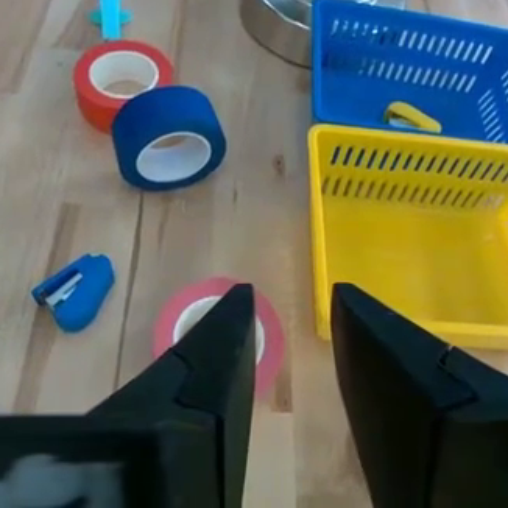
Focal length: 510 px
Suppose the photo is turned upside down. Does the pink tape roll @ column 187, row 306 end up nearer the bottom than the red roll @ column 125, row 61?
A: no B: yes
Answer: A
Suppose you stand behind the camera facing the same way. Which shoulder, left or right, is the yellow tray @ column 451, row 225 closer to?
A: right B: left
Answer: A
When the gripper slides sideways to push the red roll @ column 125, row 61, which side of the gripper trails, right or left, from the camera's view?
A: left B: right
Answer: B
